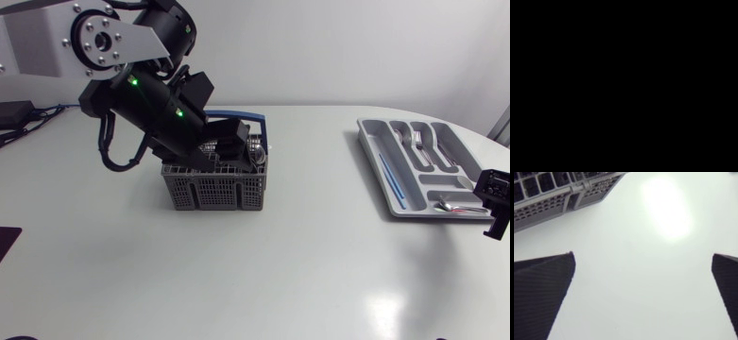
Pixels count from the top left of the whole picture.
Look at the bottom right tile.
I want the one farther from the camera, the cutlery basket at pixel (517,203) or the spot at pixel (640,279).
the spot at pixel (640,279)

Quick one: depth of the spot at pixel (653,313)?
around 33.2 centimetres

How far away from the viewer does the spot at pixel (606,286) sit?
around 31.2 centimetres

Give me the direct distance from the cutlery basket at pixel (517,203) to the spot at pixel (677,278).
around 26.1 centimetres

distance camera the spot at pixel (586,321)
around 30.1 centimetres

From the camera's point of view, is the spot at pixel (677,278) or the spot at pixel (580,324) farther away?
the spot at pixel (677,278)

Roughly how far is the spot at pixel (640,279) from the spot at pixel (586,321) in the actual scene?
around 10.1 centimetres

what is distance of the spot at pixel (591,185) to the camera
around 18.8 centimetres

